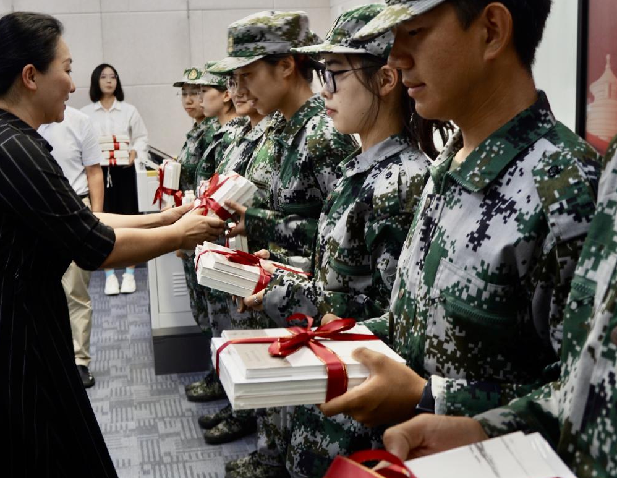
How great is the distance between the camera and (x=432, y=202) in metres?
1.26

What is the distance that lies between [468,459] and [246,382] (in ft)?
1.52

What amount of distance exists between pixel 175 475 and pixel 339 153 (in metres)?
1.60

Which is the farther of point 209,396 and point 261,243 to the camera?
point 209,396

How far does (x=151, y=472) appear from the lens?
3.15m

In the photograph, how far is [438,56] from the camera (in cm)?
118

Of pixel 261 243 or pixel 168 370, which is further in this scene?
pixel 168 370

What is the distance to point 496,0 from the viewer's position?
116 centimetres

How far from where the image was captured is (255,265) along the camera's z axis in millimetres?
2079

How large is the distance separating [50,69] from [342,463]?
153 centimetres

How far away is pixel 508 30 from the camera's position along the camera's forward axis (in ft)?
3.84

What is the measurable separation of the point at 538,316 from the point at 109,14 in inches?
264

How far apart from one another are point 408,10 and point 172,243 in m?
1.20

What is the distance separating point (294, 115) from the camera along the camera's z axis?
8.26ft

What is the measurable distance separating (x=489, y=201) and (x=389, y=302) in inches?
23.6

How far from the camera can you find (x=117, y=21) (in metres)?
7.03

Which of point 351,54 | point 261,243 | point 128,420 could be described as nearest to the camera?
point 351,54

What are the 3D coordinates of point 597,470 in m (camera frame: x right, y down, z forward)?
(0.28, 0.23, 0.74)

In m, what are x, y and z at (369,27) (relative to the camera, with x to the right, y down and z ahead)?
(0.10, -0.34, 1.20)

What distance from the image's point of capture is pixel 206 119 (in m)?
4.91

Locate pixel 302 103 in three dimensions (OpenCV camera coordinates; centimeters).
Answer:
(-2, -47, 259)

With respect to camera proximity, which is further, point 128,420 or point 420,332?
point 128,420

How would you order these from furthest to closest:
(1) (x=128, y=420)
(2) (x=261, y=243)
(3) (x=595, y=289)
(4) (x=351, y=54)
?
(1) (x=128, y=420) → (2) (x=261, y=243) → (4) (x=351, y=54) → (3) (x=595, y=289)
